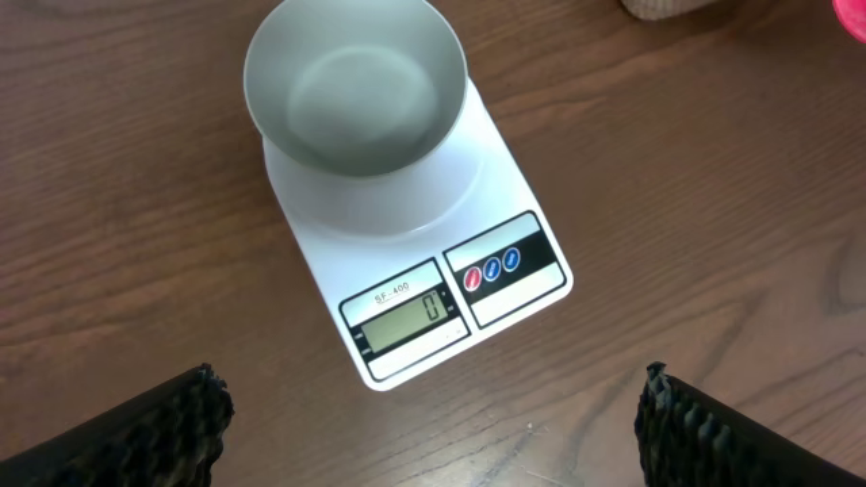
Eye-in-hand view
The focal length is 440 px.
The red button at (474, 275) sits on which side of the fingers, left or right? Reply in plain English.
From what I can see, right.
What left-right shift would put the TCP in line with the blue button at (512, 254)? Reply in plain English.
About 5.0 cm to the right.
For the white scale at (430, 249), what's the left/right correction for the gripper? Reply in plain English.
I'd say 0.3 cm to the left.
Tool tip moves 40 cm along its heading. Still short of the white scale at (430, 249) afterwards?
No
How far should I advance the hand so its fingertips are level with the red button at (474, 275)? Reply in plain English.
About 17.6 cm along the axis.
By how much should the gripper move forward to bring its tips level with the blue button at (512, 254)? Reply in plain English.
Approx. 18.6 cm.
